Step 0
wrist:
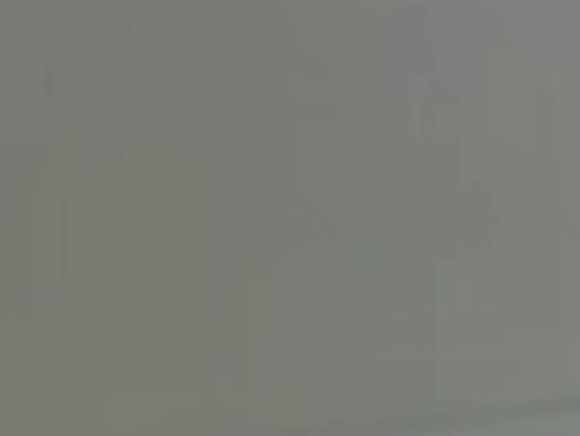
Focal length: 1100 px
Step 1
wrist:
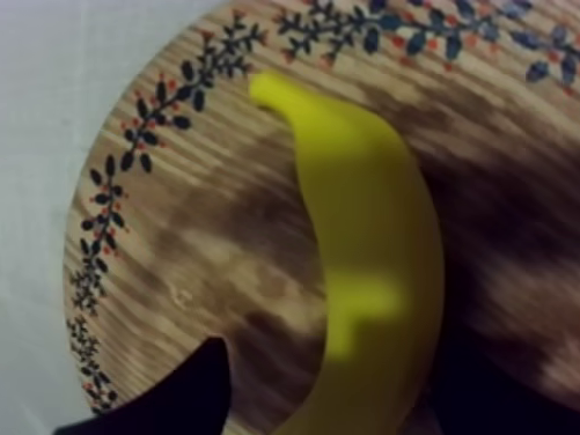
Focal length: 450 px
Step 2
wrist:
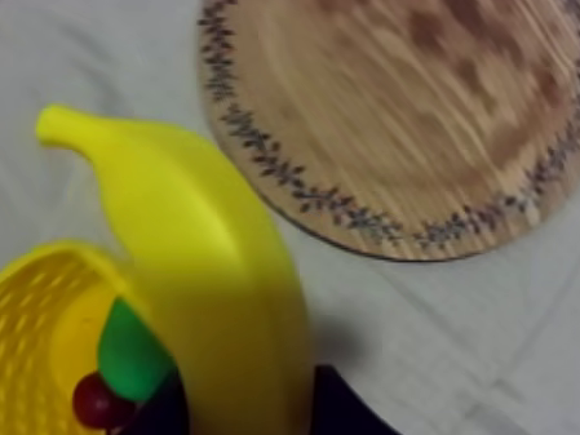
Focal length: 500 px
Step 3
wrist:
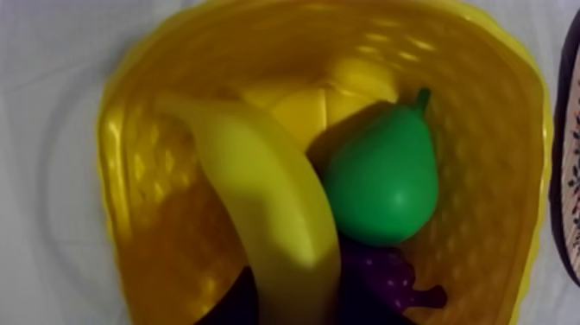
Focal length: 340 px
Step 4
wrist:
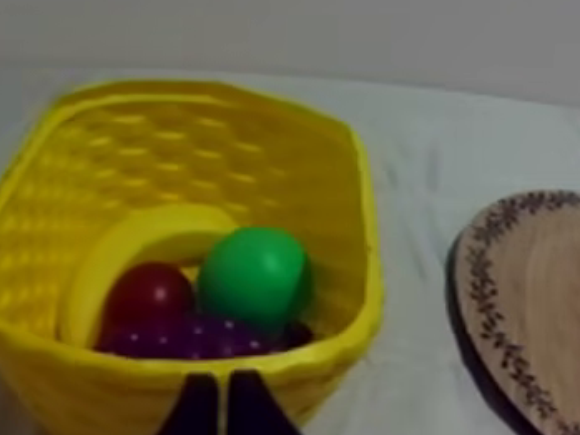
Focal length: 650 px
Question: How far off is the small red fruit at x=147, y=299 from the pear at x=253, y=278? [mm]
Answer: 56

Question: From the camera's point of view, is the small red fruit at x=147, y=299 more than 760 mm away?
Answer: No.

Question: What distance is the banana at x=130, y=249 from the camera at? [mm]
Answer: 371

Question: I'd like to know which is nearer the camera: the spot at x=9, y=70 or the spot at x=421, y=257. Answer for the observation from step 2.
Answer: spot at x=421, y=257

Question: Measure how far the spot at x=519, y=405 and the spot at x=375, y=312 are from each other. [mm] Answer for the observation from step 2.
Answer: 137

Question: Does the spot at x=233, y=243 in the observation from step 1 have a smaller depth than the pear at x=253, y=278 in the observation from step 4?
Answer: Yes.

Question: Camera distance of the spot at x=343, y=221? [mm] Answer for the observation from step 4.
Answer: 339

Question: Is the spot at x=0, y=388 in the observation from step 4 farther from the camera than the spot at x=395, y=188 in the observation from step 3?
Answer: Yes.

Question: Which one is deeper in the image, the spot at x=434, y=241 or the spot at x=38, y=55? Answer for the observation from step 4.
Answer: spot at x=38, y=55

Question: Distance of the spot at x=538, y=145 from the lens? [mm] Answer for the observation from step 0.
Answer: 650

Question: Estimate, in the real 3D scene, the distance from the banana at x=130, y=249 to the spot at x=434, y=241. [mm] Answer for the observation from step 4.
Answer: 218

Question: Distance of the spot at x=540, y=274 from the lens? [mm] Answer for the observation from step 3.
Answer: 227

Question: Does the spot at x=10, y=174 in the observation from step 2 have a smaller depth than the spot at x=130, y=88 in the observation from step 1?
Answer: No.

